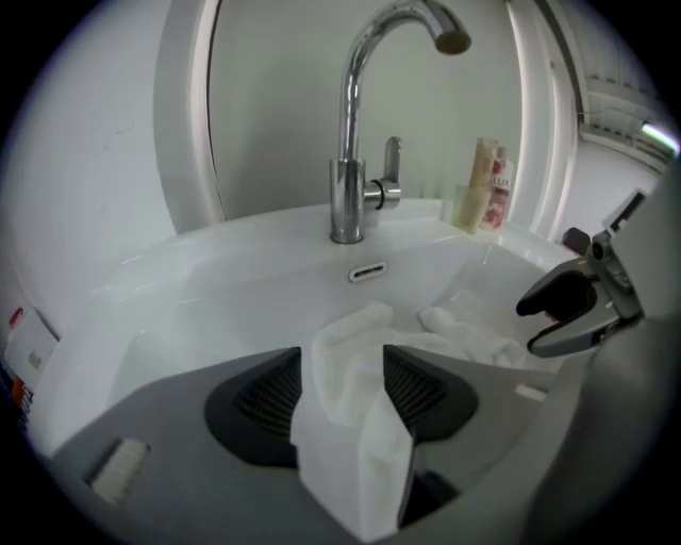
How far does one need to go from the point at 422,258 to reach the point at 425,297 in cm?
7.1

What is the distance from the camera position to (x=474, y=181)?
0.257 metres

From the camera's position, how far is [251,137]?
252mm

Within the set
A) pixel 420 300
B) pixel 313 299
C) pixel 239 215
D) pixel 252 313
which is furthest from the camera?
pixel 239 215

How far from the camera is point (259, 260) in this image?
181mm

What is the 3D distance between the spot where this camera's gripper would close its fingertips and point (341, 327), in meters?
0.074

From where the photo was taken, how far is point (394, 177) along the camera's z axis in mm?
193

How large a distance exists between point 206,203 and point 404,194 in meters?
0.520

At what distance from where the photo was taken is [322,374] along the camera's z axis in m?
0.155

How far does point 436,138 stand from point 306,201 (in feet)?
1.489

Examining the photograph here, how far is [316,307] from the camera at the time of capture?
180mm

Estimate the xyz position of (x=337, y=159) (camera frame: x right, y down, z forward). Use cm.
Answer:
(-0.9, -12.1, 15.5)

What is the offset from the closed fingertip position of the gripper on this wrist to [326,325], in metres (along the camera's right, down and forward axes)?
(-0.032, 0.015, 0.078)

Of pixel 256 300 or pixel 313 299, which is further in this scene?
pixel 313 299

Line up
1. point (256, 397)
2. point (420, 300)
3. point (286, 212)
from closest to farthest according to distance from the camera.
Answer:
point (256, 397)
point (286, 212)
point (420, 300)

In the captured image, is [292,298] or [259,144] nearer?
[292,298]

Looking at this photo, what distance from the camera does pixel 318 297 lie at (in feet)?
0.589

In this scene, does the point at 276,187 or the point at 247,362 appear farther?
the point at 276,187

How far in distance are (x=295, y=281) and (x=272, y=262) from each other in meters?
0.040

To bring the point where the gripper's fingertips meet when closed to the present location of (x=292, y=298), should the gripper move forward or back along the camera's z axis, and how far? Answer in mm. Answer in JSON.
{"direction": "forward", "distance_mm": 57}

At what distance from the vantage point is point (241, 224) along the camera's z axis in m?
0.197

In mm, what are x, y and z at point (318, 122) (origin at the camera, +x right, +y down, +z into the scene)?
(-61, -328, 280)

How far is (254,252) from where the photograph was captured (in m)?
0.191

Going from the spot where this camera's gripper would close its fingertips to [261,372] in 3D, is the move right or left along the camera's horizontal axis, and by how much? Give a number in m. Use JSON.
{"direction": "left", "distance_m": 0.047}

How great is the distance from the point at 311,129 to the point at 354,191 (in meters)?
0.263

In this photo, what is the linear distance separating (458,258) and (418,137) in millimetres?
375

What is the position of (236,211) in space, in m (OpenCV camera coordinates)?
(-0.256, -0.137, 0.320)
